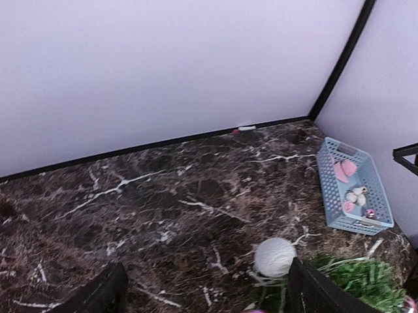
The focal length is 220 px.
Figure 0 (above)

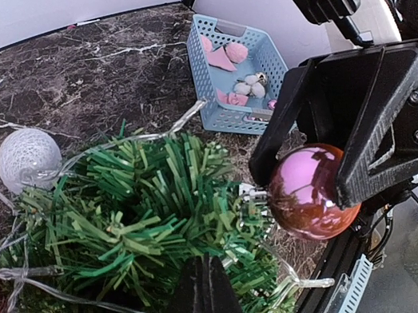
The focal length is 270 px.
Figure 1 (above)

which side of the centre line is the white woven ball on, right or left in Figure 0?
right

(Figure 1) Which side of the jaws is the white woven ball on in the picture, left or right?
left

